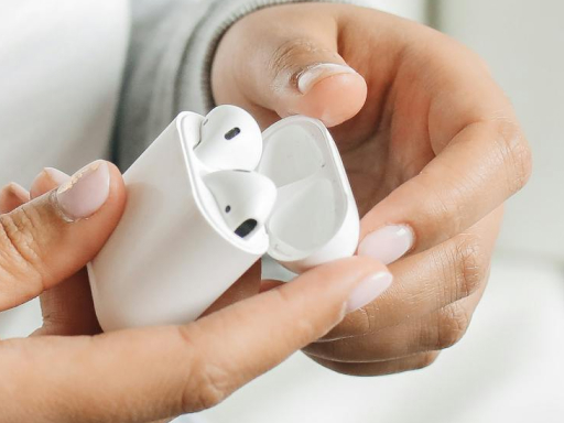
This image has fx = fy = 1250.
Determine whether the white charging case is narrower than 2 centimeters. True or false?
false
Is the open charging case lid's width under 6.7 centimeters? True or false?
true
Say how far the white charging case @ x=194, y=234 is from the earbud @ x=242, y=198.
approximately 1.5 centimeters
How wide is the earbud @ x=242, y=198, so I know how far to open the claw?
approximately 1.8 centimeters
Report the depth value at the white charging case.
approximately 30.8 centimeters
